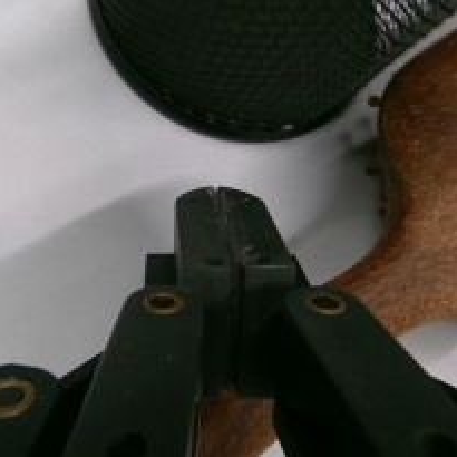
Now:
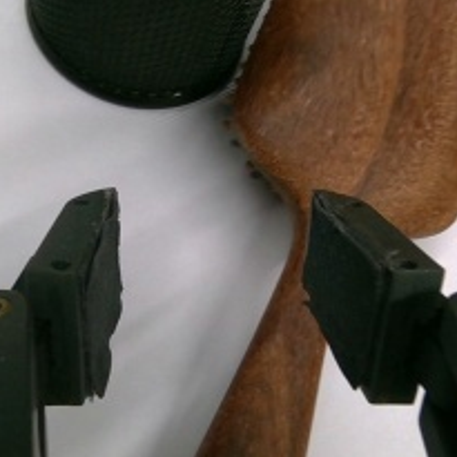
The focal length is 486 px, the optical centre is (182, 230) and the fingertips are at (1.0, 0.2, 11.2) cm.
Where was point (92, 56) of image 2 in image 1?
[177, 65]
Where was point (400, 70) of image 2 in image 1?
out of view
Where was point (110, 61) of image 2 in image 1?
[201, 75]
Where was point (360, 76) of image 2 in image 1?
out of view
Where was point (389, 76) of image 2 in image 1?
out of view
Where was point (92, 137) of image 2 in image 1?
[169, 166]
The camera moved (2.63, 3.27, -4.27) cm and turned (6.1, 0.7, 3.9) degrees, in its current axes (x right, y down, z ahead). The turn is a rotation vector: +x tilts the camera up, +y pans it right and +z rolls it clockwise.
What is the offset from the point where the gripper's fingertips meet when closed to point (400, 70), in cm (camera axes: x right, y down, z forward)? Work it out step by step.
Same point in image 1: out of view, so can't triangulate
Estimated depth ≈ 14.7 cm
Right of the camera = (x − centre x) × depth ÷ focal length = (400 − 182) × 14.7 ÷ 486 = 6.6 cm
Down from the camera = (y − centre y) × depth ÷ focal length = (70 − 230) × 14.7 ÷ 486 = -4.8 cm
Offset = (right, down, depth) − fingertips = (6.6, -4.8, 14.7) − (1.0, 0.2, 11.2) = (5.6, -5.0, 3.5) cm
If I closed now, would that point be between the fingertips? no
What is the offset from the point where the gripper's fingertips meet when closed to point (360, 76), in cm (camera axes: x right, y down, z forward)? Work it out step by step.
Same point in image 1: out of view, so can't triangulate
Estimated depth ≈ 14.5 cm
Right of the camera = (x − centre x) × depth ÷ focal length = (360 − 182) × 14.5 ÷ 486 = 5.3 cm
Down from the camera = (y − centre y) × depth ÷ focal length = (76 − 230) × 14.5 ÷ 486 = -4.6 cm
Offset = (right, down, depth) − fingertips = (5.3, -4.6, 14.5) − (1.0, 0.2, 11.2) = (4.3, -4.8, 3.3) cm
If I closed now, would that point be between the fingertips? no
